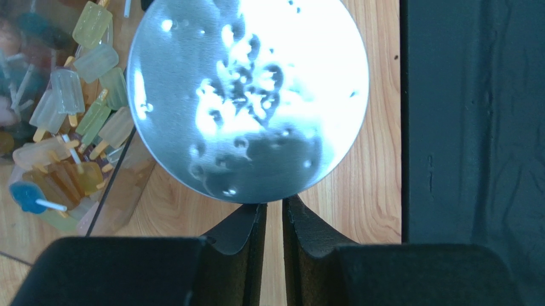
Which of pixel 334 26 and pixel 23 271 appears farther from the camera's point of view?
pixel 23 271

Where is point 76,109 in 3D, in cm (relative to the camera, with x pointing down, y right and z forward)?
(-3.0, -12.9, 17.6)

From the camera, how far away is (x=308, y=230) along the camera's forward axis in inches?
3.36

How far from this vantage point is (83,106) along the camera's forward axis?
178mm

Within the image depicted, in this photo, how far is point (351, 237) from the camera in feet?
0.701

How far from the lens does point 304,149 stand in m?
0.106

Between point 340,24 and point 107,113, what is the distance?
0.161 meters

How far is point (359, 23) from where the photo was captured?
0.191 meters

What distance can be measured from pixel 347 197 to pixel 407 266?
0.183 m

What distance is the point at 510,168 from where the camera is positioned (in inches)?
8.14

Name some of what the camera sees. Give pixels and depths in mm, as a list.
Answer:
- round silver lid (248, 96): 101 mm

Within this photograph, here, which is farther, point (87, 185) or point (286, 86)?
point (87, 185)

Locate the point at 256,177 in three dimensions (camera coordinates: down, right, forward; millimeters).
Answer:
(9, -8, 107)

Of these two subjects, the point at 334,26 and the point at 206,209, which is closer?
the point at 334,26

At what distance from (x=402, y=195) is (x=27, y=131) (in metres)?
0.258

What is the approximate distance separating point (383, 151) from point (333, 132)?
0.380 ft

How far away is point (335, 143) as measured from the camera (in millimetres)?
106

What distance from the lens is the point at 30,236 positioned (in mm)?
202
